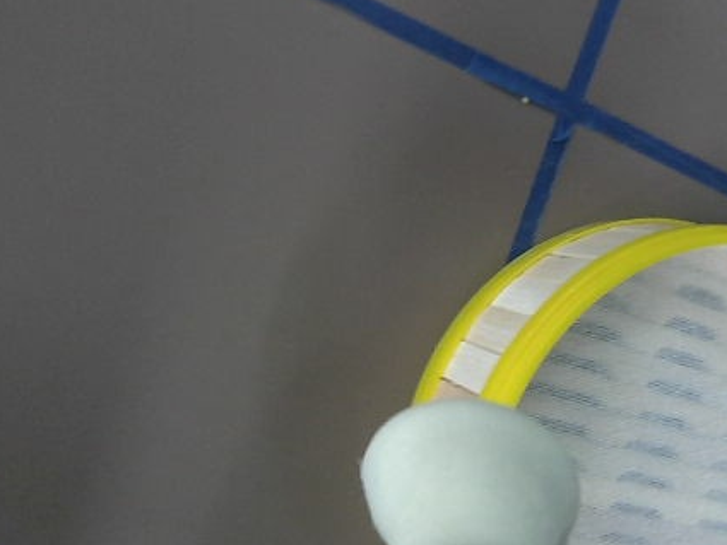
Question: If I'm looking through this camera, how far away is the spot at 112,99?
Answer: 28.7 centimetres

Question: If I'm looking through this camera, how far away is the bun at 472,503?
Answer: 14.7 centimetres

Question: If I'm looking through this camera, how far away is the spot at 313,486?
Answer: 32.0 centimetres

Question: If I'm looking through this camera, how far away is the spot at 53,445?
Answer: 29.0 centimetres

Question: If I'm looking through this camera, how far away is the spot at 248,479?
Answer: 31.2 centimetres

